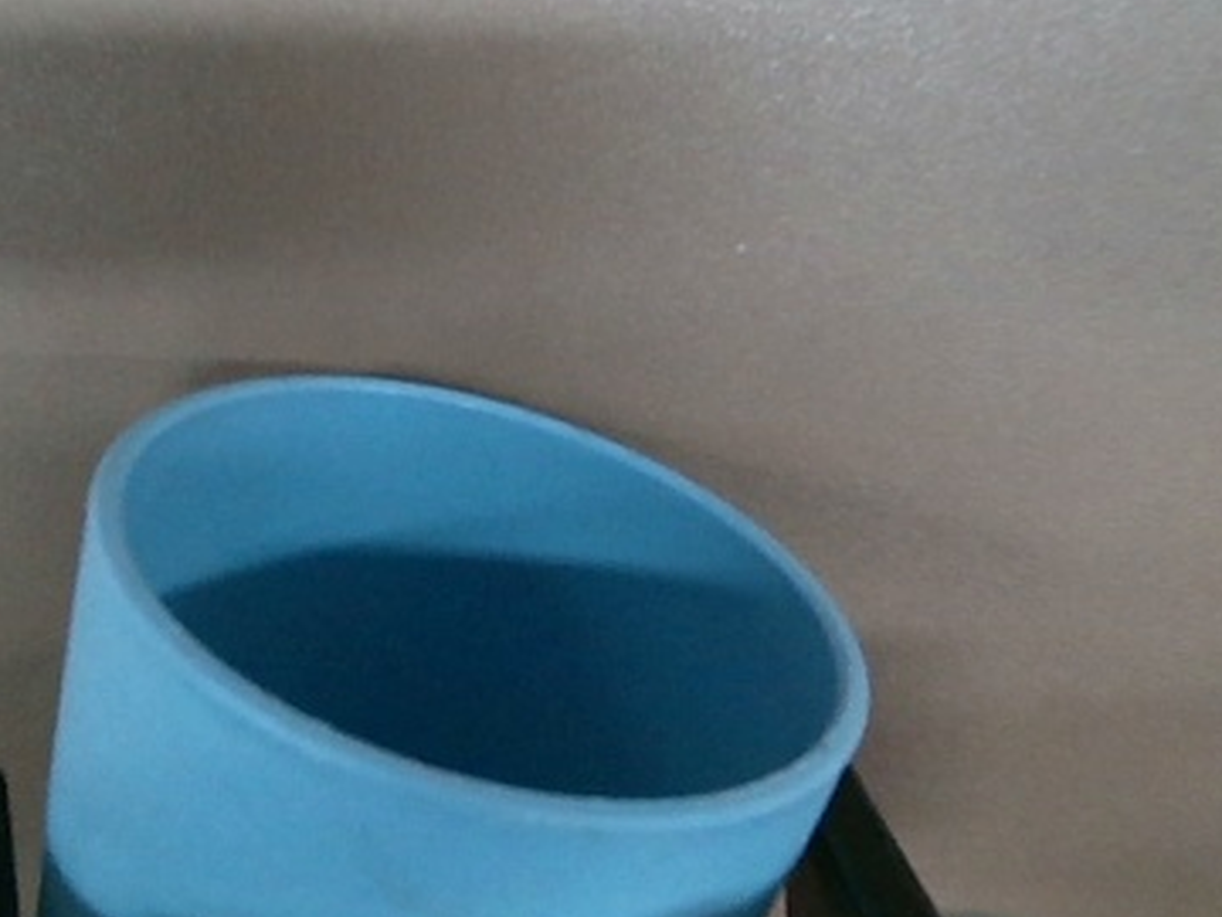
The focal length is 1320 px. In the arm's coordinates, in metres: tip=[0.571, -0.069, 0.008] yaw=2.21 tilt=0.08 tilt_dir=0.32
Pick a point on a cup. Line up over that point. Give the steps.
Cup: pixel (463, 728)
Where the gripper would land: (408, 769)
Error right in the image ~ 0.007 m
Error up in the image ~ 0.006 m
Image right, in the arm's axes = (cos(yaw), sin(yaw)) = (cos(2.21), sin(2.21)) = (-0.597, 0.803)
Image up, in the arm's axes = (-sin(yaw), cos(yaw)) = (-0.803, -0.597)
Move = error right * image right + error up * image up = 0.007 * (-0.597, 0.803) + 0.006 * (-0.803, -0.597) = (-0.009, 0.002) m
Goal = tip + move = (0.571, -0.069) + (-0.009, 0.002) = (0.562, -0.067) m
Length of the move = sqrt((-0.009)**2 + 0.002**2) = 0.009 m
Lined up before moving (within 0.02 m)? 0.009 < 0.02, so yes
